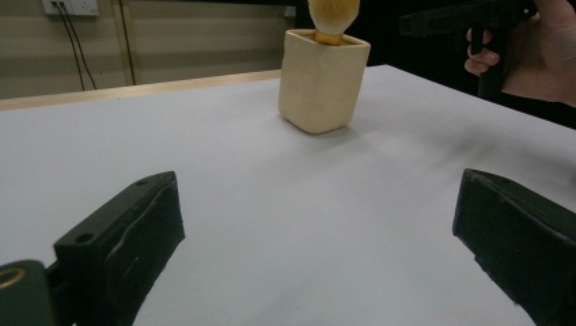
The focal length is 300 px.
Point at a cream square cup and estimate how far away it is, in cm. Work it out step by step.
Position in the image: (322, 68)
Opposite edges: (313, 133), (327, 45)
Apparent size = √((327 - 313)² + (133 - 45)²) = 89 px
Actual size ≈ 10.3 cm
Distance = focal length · actual size / apparent size = 300 · 10.3 / 89 = 34.7 cm
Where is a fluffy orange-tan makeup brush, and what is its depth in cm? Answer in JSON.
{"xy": [333, 18], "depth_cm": 27.8}
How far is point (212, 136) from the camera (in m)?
0.339
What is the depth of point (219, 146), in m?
0.322
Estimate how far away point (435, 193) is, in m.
0.297
